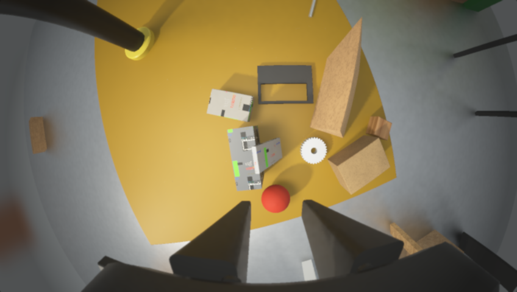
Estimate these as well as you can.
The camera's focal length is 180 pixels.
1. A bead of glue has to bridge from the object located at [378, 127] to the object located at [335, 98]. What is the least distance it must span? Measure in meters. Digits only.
0.048
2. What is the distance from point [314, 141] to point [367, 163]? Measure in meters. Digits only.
0.111
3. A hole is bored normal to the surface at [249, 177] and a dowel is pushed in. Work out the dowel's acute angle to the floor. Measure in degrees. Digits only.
90
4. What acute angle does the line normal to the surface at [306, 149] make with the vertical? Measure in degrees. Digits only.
0
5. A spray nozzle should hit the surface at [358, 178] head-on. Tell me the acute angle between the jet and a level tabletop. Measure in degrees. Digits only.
90
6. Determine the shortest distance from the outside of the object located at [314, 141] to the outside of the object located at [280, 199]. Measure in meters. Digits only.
0.065
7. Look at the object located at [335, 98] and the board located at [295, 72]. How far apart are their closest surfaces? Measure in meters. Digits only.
0.007
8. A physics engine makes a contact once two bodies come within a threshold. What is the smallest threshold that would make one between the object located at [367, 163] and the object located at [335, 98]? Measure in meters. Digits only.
0.020
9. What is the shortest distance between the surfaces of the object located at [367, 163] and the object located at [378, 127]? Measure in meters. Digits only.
0.006
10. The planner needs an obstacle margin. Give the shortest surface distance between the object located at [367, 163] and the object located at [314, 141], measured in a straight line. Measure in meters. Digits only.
0.012
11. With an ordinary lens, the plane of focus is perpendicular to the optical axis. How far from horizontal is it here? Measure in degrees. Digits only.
8
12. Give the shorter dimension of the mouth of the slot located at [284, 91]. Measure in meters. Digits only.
0.035
